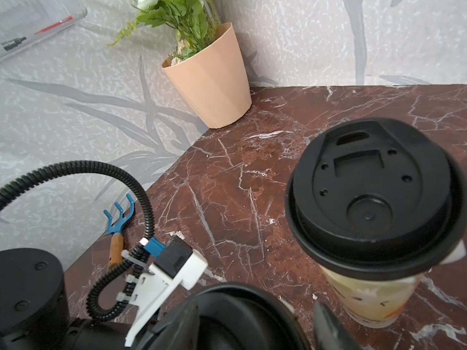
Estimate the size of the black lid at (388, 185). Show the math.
Real size ≈ 7.8 cm
Edges: (328, 268), (425, 136)
Size in the image = √((425 − 328)² + (268 − 136)²) = 164 px
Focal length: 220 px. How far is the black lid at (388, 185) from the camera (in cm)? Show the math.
Depth = focal length × real size ÷ size in the image = 220 × 7.8 ÷ 164 = 10.5 cm
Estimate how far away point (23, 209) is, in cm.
47.1
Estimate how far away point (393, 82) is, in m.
0.455
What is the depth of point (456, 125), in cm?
32.4
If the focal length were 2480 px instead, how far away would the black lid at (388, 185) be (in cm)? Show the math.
Depth = focal length × real size ÷ size in the image = 2480 × 7.8 ÷ 164 = 118.0 cm
